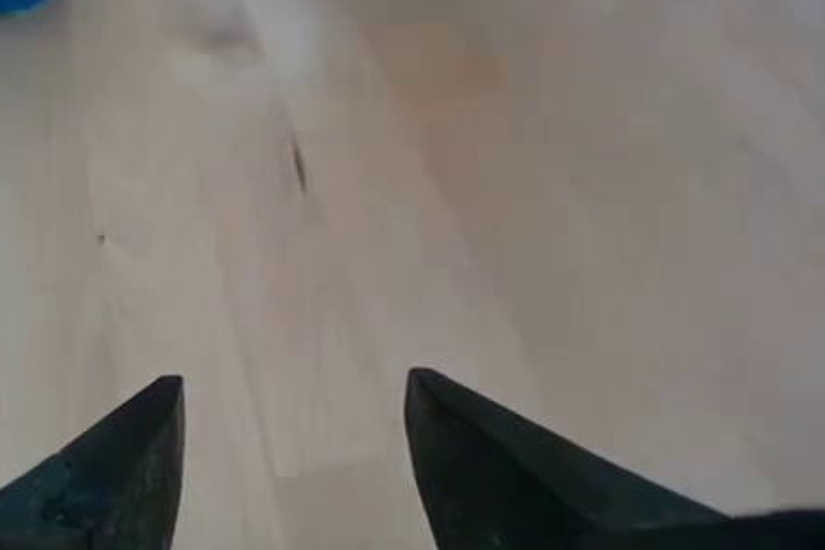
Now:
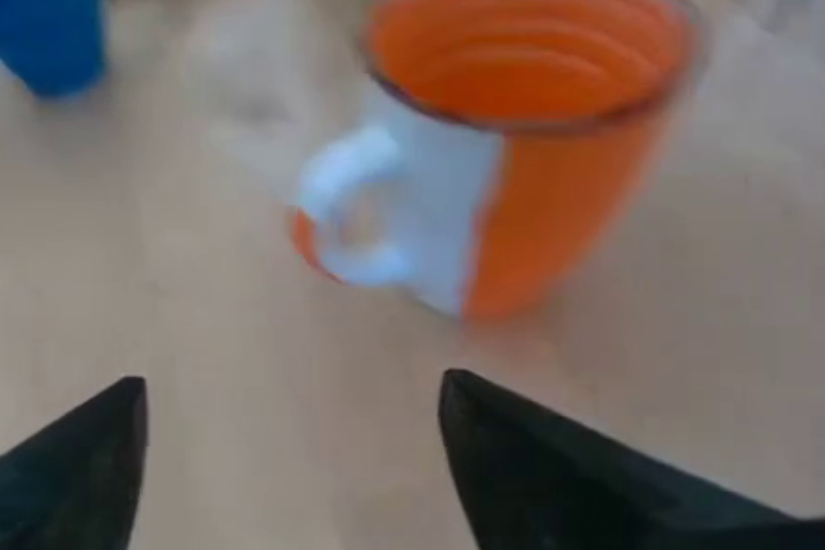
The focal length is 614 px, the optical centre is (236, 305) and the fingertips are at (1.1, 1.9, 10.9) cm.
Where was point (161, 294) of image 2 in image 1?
[108, 246]
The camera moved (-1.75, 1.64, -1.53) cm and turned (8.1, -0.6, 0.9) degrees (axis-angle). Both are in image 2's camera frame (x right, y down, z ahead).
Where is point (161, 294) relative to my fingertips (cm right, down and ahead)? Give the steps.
In image 1: (108, 246)
Lens distortion: small
With the camera's turn undone = (108, 246) rotated by (-8.1, 0.6, -0.9) degrees = (115, 335)
Parallax in x = 115 - 161 = -46 px
Pixels from centre = 115 - 236 = -121 px
Depth = (focal length * move right - pixels from centre * move ahead) / parallax = (614 * (-1.75) - (-121) * (-1.53)) / (-46) = (-1074.5 - 185.13) / (-46) = -1259.63 / (-46) = 27.4 cm
Right of the camera = (x - centre x) * depth / focal length = (161 - 236) * 27.4 / 614 = -3.3 cm
Down from the camera = (y - centre y) * depth / focal length = (294 - 305) * 27.4 / 614 = -0.5 cm
From the fingertips = (right, down, depth) - fingertips = (-3.3, -0.5, 27.4) - (1.1, 1.9, 10.9) = (-4.4, -2.4, 16.5) cm
Is that point where the fingertips would close? no
